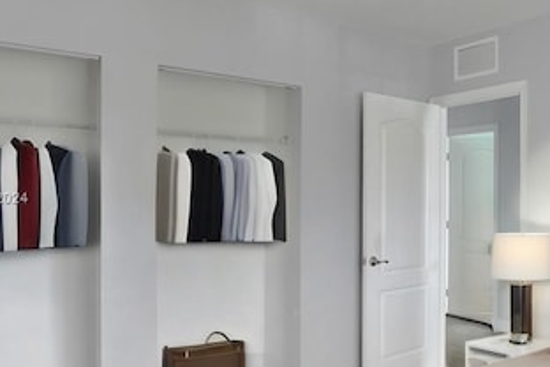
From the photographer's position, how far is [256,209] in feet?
13.3

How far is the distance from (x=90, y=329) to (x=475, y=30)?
3270 mm

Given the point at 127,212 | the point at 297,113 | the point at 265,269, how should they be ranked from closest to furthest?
the point at 127,212
the point at 297,113
the point at 265,269

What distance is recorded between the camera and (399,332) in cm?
407

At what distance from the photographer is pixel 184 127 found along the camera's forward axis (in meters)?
4.31

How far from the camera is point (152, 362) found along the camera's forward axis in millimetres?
3358

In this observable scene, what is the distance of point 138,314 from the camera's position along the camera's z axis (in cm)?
333

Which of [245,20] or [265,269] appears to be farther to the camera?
[265,269]

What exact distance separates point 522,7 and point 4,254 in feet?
11.5

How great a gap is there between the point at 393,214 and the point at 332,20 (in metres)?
1.39

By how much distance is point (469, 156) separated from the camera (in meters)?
6.29

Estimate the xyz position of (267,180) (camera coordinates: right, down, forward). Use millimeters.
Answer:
(-37, -16, 4075)

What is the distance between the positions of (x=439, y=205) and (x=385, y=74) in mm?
1062

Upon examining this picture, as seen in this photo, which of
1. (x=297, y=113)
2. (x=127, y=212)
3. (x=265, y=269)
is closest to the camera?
(x=127, y=212)

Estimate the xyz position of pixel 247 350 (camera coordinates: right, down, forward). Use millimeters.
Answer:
(-190, 1279, 4535)

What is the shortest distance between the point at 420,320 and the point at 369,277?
62cm

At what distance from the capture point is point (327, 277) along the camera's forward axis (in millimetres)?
3935

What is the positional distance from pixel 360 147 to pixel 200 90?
1.24 meters

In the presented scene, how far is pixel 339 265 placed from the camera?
3988 mm

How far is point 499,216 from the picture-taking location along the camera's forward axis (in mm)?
5614

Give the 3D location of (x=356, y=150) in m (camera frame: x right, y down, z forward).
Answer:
(0.58, -0.23, 4.06)

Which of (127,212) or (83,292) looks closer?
(127,212)

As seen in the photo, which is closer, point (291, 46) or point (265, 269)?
point (291, 46)
